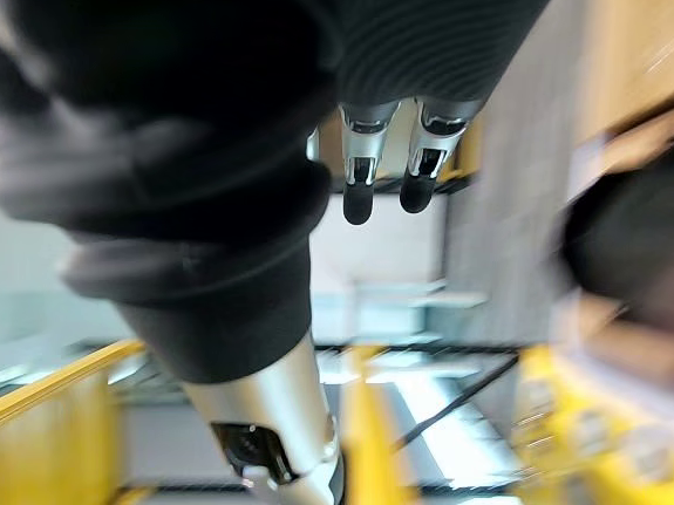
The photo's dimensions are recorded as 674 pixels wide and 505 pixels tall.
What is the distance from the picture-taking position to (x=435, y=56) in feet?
0.243

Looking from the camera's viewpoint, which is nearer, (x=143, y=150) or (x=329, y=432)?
(x=143, y=150)

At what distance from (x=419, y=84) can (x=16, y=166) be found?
0.075 m

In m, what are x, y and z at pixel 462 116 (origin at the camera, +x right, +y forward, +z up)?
(0.042, 0.122, 0.045)

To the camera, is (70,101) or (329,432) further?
(329,432)

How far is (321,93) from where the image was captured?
0.054 m

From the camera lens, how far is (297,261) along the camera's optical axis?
0.215 feet

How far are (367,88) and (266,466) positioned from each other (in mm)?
90

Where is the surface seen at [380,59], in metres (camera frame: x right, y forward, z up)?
(0.008, 0.072, 0.037)

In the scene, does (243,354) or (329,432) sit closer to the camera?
(243,354)

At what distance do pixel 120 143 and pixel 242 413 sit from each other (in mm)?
55

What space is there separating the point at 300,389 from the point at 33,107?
0.067 meters

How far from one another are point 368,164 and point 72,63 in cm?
13.1

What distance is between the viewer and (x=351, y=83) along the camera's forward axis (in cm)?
7.7

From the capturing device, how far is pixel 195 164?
4.8 cm

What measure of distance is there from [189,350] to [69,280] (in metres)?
0.022

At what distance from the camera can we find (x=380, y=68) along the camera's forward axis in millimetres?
74

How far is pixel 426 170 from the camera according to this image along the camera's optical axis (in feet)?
0.531

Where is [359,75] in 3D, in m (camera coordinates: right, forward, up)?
(0.004, 0.075, 0.036)

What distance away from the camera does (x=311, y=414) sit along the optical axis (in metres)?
0.082

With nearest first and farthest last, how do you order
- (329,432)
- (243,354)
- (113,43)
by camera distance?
(113,43) < (243,354) < (329,432)

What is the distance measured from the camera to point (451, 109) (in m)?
0.116

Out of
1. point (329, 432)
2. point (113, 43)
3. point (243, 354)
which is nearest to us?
point (113, 43)
